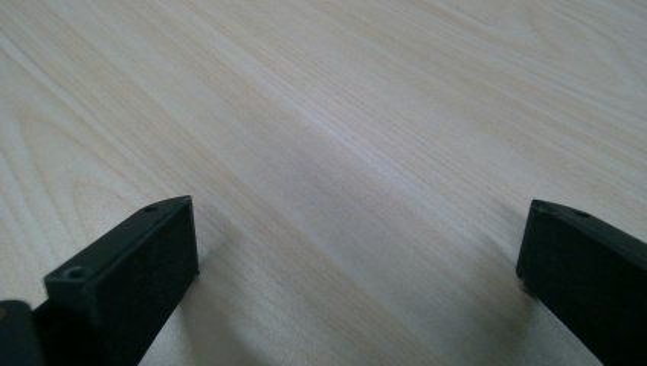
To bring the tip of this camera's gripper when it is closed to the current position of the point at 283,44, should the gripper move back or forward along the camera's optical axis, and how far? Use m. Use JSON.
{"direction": "forward", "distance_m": 0.027}

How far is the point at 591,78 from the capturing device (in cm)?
13.5

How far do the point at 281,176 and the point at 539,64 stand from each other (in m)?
0.118

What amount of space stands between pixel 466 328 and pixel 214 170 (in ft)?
0.304

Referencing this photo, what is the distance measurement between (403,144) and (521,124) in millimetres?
47

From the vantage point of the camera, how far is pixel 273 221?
10.5 centimetres

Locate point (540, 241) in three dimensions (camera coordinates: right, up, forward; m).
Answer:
(0.052, -0.014, 0.078)

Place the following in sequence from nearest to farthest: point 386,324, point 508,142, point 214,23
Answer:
1. point 386,324
2. point 508,142
3. point 214,23

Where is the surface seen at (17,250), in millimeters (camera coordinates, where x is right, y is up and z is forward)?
(-95, -21, 102)

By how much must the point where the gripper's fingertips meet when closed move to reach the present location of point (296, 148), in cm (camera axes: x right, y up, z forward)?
(-1.8, 2.1, 0.5)

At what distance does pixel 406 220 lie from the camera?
0.107 m

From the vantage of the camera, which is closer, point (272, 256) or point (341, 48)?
point (272, 256)

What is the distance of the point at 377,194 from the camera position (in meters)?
0.111

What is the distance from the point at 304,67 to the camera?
0.440 feet

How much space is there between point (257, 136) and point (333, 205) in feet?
0.124

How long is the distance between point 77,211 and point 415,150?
11.6cm

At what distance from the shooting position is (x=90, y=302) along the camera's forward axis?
0.167 ft

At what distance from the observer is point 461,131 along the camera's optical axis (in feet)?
0.400

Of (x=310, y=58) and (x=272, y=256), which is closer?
(x=272, y=256)

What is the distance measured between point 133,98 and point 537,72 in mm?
162

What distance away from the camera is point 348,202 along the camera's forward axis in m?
0.109

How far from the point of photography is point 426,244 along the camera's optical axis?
0.340 ft

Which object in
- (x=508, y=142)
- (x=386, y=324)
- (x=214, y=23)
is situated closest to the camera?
(x=386, y=324)

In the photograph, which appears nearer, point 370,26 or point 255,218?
point 255,218

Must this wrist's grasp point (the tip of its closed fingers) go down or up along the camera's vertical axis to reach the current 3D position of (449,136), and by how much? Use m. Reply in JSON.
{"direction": "up", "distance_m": 0.026}

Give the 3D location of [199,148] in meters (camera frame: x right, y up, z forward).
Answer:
(-0.043, 0.012, 0.116)

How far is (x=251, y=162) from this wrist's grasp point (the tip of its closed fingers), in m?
0.037
